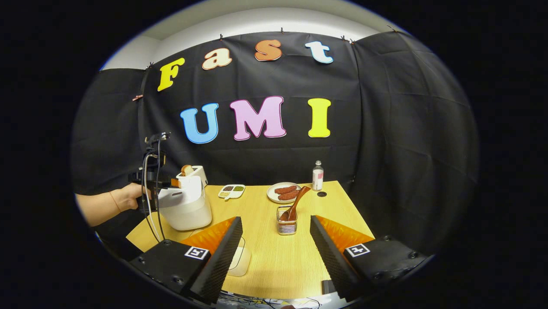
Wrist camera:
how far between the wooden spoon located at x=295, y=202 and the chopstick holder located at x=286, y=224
Roughly 99 mm.
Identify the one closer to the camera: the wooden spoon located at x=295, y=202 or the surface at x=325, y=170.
That's the wooden spoon located at x=295, y=202.
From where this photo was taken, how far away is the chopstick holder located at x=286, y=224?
429 mm, roughly.
